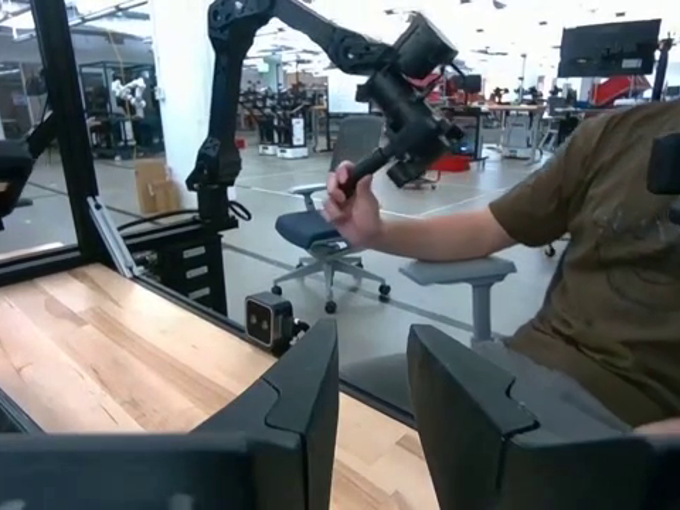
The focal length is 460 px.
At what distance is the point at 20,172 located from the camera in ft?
1.006

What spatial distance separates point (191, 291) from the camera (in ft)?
2.797

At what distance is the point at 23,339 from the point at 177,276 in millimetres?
343

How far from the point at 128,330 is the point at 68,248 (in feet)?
1.010

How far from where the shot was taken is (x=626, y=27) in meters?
2.569

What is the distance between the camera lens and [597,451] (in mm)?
43

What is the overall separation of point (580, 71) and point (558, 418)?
319.4 cm

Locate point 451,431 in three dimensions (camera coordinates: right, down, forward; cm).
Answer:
(1.9, 3.0, 7.8)

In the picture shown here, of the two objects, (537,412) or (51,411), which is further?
(51,411)

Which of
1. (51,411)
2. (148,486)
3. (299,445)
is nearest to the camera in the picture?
(148,486)

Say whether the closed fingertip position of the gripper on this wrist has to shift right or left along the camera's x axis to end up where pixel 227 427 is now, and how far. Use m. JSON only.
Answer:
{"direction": "left", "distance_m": 0.023}

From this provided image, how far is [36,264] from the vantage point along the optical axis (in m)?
0.663

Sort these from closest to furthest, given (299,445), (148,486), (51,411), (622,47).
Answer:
(148,486)
(299,445)
(51,411)
(622,47)

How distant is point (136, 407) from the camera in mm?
382

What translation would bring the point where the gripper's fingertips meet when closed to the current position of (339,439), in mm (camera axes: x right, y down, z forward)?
(-9, 121, 238)

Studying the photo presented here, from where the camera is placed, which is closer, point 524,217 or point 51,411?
point 51,411

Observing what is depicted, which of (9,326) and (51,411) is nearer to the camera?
(51,411)

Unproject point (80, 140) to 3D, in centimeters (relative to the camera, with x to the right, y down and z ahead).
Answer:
(-38.6, -16.9, 67.1)

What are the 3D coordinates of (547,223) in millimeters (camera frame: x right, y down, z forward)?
(290, -44, 645)

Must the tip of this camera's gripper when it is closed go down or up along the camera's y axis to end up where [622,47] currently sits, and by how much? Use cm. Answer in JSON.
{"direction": "up", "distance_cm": 118.8}

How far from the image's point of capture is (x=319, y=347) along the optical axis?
8.9 centimetres

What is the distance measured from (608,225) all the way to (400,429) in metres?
0.384

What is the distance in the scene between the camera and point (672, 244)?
0.496 meters

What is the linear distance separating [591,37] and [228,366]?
302.2 centimetres

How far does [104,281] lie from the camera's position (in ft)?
2.114

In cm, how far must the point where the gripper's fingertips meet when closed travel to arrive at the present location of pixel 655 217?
53.3

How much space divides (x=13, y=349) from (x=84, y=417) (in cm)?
17.1
